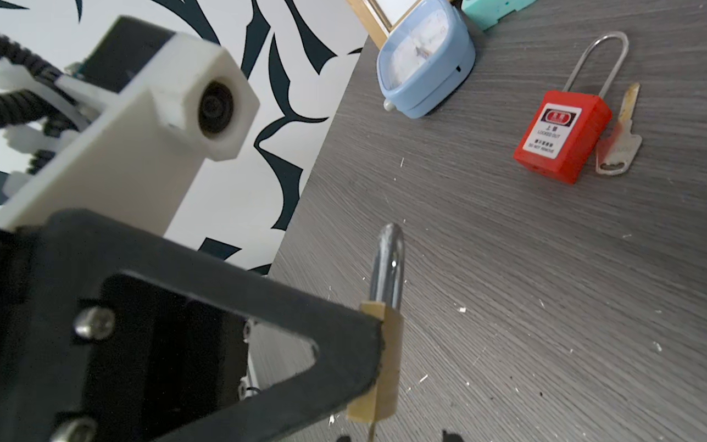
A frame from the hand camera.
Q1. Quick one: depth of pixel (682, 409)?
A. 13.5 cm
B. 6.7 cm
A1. A. 13.5 cm

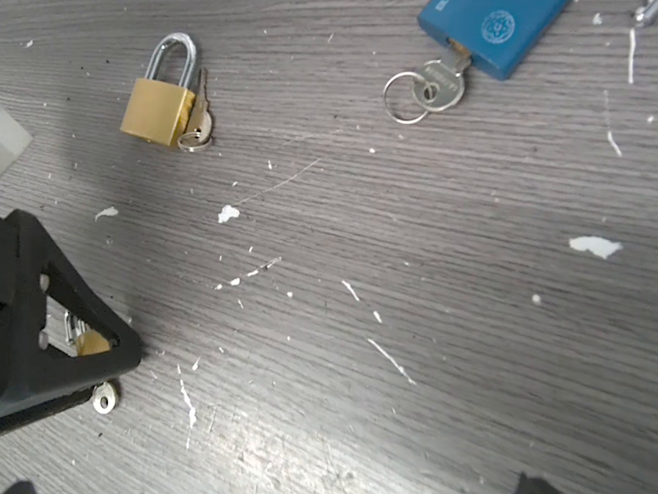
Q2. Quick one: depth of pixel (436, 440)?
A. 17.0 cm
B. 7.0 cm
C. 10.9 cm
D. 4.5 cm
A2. A. 17.0 cm

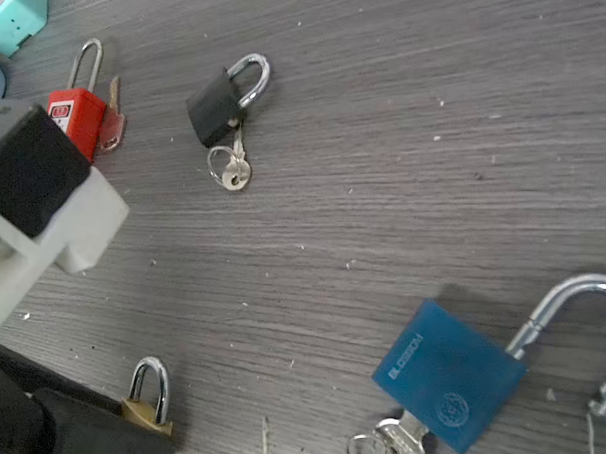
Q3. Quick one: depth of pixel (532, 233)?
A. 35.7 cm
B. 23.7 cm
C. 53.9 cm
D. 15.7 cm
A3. D. 15.7 cm

